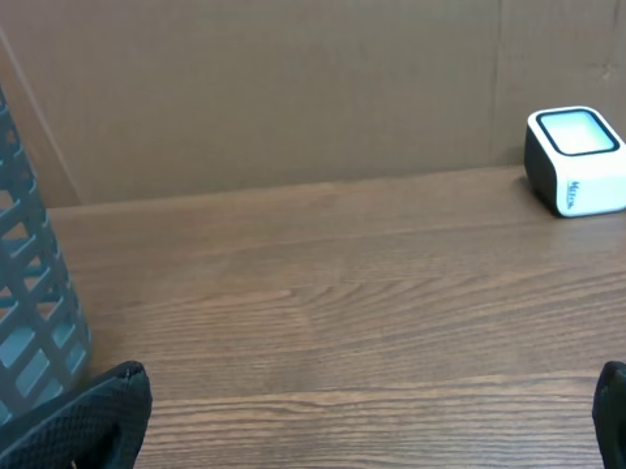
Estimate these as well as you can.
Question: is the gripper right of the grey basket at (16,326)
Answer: Yes.

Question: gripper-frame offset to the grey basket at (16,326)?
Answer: 19.1 centimetres left, then 7.3 centimetres down, then 11.3 centimetres forward.

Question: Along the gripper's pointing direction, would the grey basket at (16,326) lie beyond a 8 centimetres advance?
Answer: Yes.

